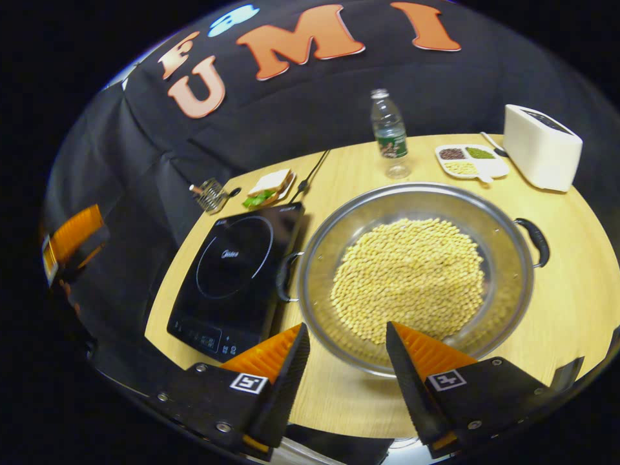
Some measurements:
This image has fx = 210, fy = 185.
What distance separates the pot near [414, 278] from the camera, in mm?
242mm
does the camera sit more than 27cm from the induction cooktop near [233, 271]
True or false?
true
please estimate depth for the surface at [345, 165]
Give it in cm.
54cm
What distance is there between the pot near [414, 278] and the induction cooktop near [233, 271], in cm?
30cm
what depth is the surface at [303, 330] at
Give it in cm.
13cm
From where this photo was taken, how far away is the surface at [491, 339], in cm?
12cm
